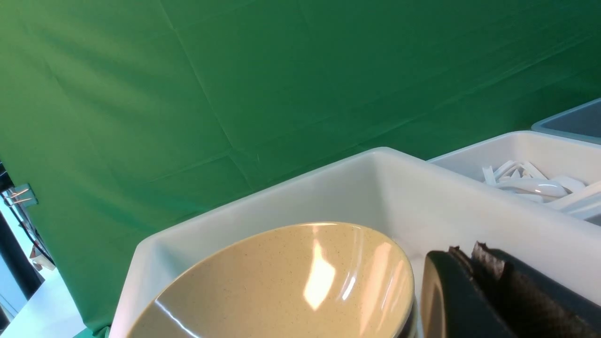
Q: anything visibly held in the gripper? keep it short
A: nothing visible in its grip
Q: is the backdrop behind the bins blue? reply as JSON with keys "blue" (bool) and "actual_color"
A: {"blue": false, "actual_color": "green"}
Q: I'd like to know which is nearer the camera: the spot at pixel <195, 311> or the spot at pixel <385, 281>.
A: Looks like the spot at pixel <385, 281>.
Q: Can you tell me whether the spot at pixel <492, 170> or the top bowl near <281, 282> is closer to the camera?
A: Looks like the top bowl near <281, 282>.
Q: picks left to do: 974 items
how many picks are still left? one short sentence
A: There are 974 items left to pick.
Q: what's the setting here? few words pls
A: white bins in front of a green curtain
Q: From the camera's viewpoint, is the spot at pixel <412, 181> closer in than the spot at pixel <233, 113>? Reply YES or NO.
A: YES
